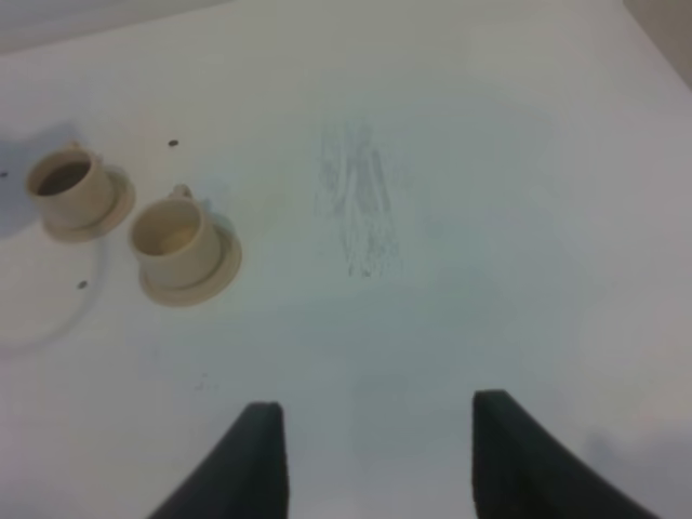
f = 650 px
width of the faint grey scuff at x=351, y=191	2.3in.
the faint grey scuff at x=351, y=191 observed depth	20.5in.
